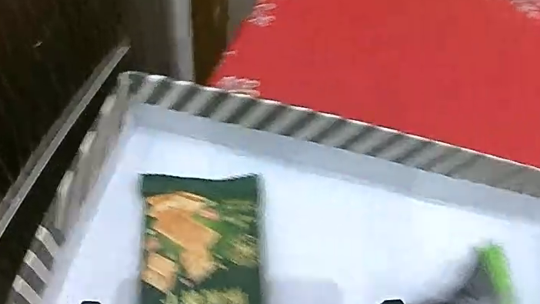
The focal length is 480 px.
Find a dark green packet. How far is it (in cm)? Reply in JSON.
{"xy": [201, 289], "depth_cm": 17.5}
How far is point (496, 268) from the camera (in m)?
0.161
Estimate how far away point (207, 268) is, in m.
0.180
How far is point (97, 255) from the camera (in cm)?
19.1
